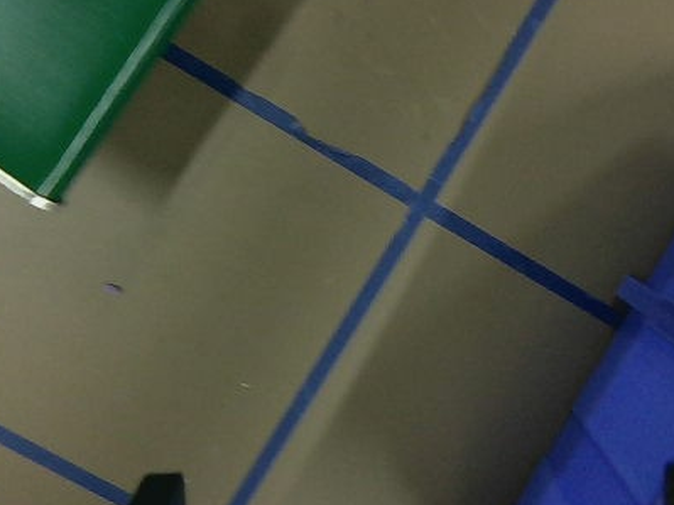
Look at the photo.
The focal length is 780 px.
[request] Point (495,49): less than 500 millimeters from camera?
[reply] yes
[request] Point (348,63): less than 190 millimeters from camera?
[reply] no
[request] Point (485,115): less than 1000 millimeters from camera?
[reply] yes
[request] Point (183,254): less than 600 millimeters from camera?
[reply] yes
